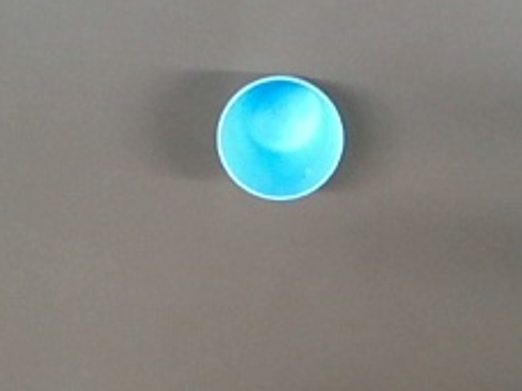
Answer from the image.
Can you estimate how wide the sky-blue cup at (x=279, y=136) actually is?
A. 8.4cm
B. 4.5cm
A. 8.4cm
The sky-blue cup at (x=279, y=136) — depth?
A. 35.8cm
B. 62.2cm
B. 62.2cm
